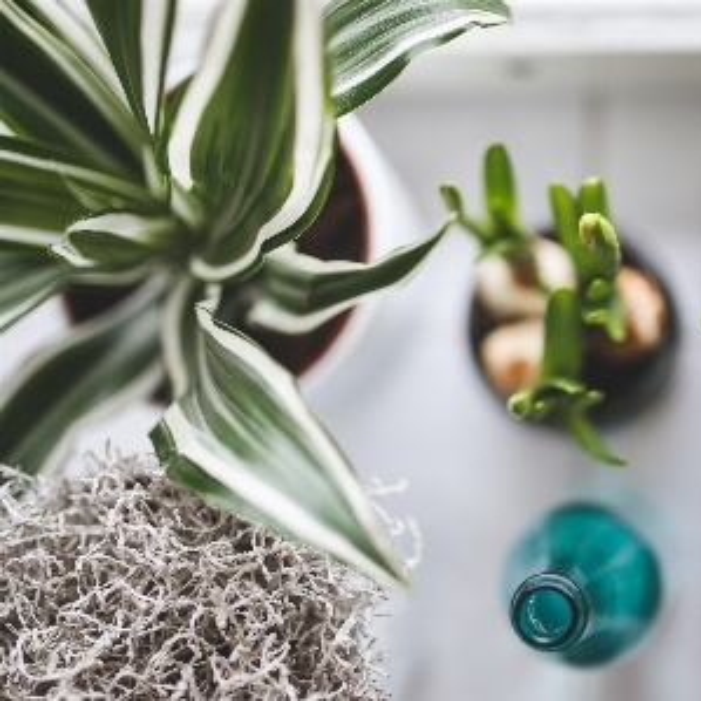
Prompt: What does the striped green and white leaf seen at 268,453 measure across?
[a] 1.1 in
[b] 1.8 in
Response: [b]

